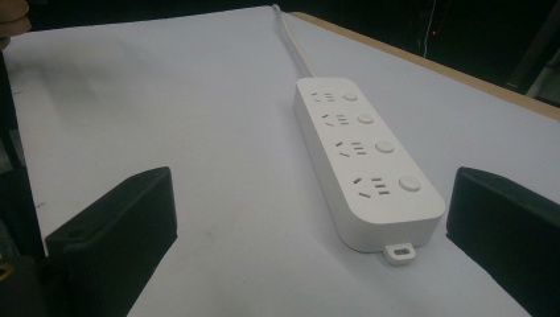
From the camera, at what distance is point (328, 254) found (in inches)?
7.50

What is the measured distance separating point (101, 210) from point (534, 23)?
2.194 metres

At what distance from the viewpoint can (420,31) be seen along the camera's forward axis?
1.881 m

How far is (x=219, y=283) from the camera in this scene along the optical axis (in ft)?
0.559

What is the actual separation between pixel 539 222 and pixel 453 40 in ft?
7.418

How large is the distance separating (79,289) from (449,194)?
26.0 centimetres

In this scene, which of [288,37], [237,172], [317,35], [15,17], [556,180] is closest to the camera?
[237,172]

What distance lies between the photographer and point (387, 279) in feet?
0.590

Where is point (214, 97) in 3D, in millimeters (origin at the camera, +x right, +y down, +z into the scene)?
(-76, -72, 336)

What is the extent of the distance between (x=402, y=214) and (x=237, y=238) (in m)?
0.108

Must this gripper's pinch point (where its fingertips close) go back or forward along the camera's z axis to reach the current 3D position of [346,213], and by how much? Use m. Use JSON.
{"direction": "forward", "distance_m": 0.074}

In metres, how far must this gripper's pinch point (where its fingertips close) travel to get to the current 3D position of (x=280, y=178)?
0.130

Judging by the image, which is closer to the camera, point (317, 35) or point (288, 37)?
point (288, 37)

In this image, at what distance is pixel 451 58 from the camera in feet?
6.317

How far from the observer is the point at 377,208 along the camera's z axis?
0.182 metres

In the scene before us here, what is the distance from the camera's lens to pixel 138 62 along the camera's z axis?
391 millimetres

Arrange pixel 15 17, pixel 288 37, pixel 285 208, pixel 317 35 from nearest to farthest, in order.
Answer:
1. pixel 285 208
2. pixel 15 17
3. pixel 288 37
4. pixel 317 35

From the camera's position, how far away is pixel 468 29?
1.795m

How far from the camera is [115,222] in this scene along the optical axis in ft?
0.202

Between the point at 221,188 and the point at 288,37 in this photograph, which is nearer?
the point at 221,188

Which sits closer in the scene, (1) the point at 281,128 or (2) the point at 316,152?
(2) the point at 316,152

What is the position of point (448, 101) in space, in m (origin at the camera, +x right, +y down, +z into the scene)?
(0.219, -0.074, 0.371)

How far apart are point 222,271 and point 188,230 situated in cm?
3.9

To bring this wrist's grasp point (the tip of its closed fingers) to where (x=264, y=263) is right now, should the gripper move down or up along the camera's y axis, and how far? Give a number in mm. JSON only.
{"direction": "down", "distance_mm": 60}

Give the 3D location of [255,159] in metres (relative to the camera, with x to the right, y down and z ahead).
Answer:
(-0.022, 0.001, 0.258)

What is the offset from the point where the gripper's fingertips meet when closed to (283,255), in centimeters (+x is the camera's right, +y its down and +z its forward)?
(-0.6, 5.7, 7.5)

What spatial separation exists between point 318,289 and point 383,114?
229mm
